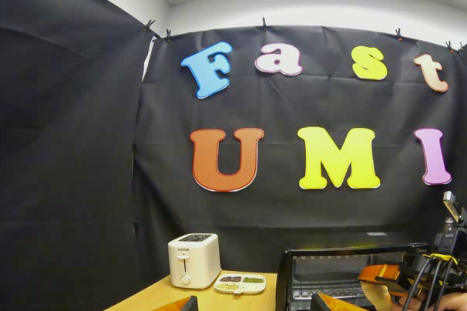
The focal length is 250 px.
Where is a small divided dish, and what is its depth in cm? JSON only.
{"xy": [240, 283], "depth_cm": 64.4}
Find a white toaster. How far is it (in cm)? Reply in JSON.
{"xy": [194, 260], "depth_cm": 61.1}
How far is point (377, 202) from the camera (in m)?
0.86
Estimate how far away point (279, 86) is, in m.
0.96
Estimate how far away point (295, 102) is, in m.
0.95
